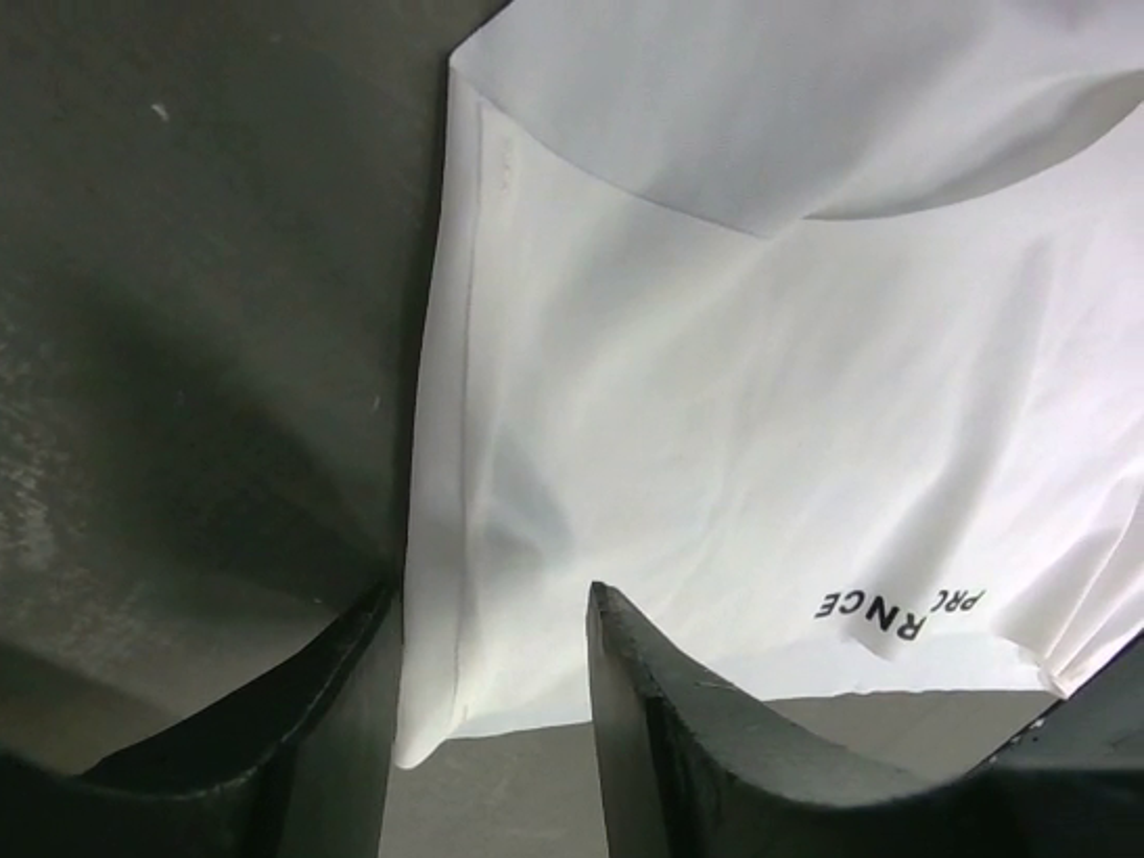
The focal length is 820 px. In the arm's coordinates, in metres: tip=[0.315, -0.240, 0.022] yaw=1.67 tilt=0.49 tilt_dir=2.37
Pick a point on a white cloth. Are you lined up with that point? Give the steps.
White cloth: at (783, 340)
Going straight down, the gripper lands at: (473, 581)
Gap right in the picture ~ 0.062 m
Gap up in the picture ~ 0.040 m
Picture right, in the arm's axes = (cos(yaw), sin(yaw)) = (cos(1.67), sin(1.67)) = (-0.099, 0.995)
Picture up, in the arm's axes = (-sin(yaw), cos(yaw)) = (-0.995, -0.099)
Move = gap right * picture right + gap up * picture up = 0.062 * (-0.099, 0.995) + 0.040 * (-0.995, -0.099) = (-0.046, 0.058) m
New position = tip + move = (0.315, -0.240) + (-0.046, 0.058) = (0.269, -0.182) m
Length of the move = sqrt((-0.046)**2 + 0.058**2) = 0.074 m
Lined up (within 0.02 m)? 0.074 >= 0.02, so no
